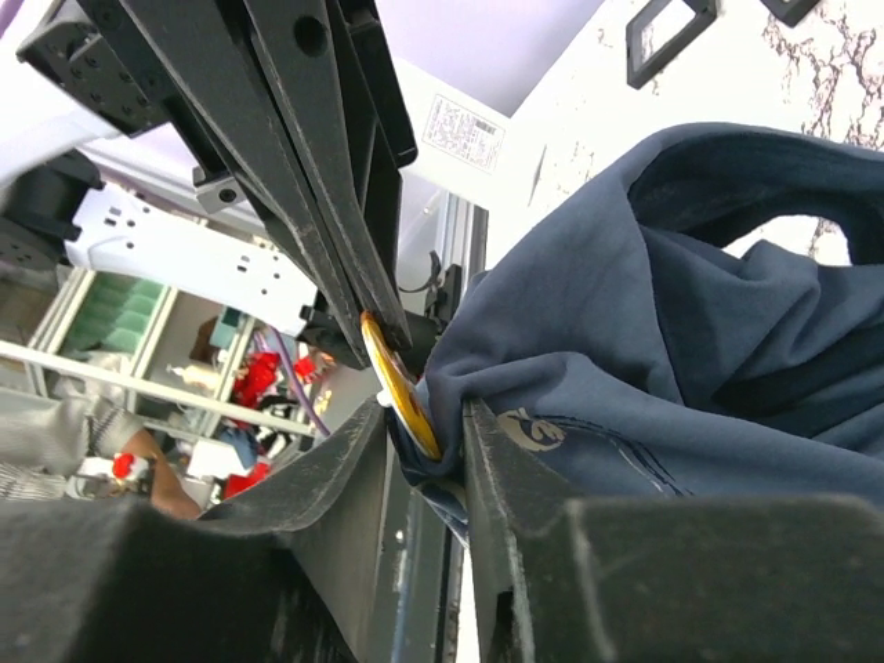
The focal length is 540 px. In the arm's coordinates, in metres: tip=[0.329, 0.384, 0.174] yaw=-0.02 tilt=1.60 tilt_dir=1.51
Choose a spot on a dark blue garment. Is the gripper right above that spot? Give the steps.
Dark blue garment: pixel (665, 366)
Spot straight below the gripper: (783, 526)
Offset right in the image ≈ 0.035 m (measured in the arm's xy plane; from this camera angle, the point appears left of the landing spot)
Offset up in the image ≈ 0.015 m
Image right, in the arm's axes = (cos(yaw), sin(yaw)) = (cos(-0.02), sin(-0.02)) = (1.000, -0.020)
Image up, in the arm's axes = (-sin(yaw), cos(yaw)) = (0.020, 1.000)
Move = offset right × image right + offset up × image up = 0.035 × (1.000, -0.020) + 0.015 × (0.020, 1.000) = (0.035, 0.014) m
Target = tip + move = (0.329, 0.384) + (0.035, 0.014) = (0.364, 0.398) m
Length of the move = √(0.035² + 0.014²) = 0.038 m
Lined up (within 0.02 m)? 0.038 ≥ 0.02, so no
